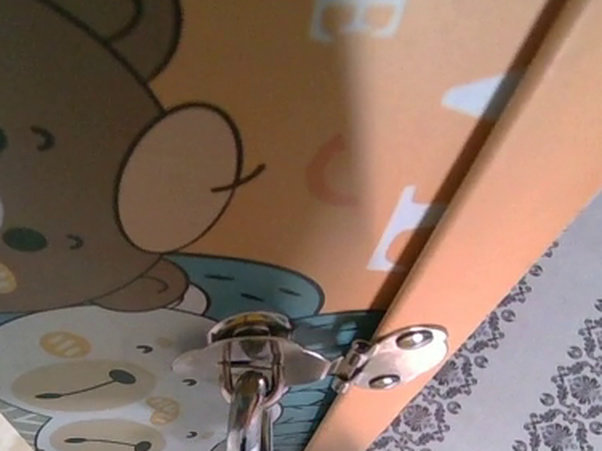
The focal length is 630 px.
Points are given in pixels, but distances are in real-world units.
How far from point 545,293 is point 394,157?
711 millimetres

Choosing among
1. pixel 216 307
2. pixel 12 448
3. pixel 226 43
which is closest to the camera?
pixel 226 43

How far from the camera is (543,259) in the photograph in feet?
2.39

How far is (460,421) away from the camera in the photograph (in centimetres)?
68.9

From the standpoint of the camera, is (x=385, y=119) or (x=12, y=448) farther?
(x=12, y=448)

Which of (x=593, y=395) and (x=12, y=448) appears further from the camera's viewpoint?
(x=593, y=395)

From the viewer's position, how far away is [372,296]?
82 millimetres

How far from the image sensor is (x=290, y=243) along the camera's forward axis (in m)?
0.07

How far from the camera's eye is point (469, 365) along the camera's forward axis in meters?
0.70

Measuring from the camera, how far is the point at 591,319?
0.71m

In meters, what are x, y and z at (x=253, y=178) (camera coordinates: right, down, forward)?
(-0.005, -0.005, 0.062)

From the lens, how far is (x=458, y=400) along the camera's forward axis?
69.5 centimetres

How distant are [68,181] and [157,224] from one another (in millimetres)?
11

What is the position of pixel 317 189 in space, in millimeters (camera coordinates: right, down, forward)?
(2, -3, 65)

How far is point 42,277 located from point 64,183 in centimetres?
1.8

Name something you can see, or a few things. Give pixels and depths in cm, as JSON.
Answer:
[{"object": "picture tin", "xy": [378, 91], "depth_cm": 5.6}]

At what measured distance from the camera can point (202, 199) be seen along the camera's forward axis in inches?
2.52

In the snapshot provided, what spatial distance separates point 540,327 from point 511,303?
39 millimetres
